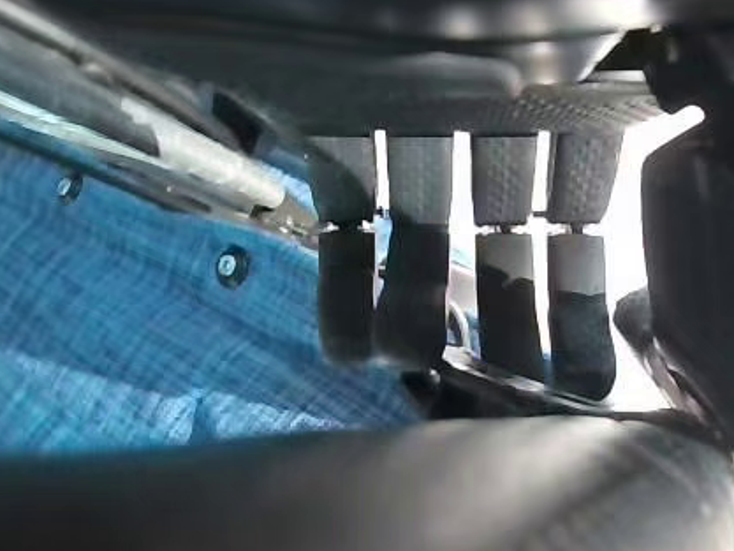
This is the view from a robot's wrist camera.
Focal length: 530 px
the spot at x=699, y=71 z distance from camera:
0.063 m
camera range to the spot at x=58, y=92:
0.174 m
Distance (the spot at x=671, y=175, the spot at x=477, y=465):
0.049 m
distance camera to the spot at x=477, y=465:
0.057 m
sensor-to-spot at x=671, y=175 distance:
0.069 m
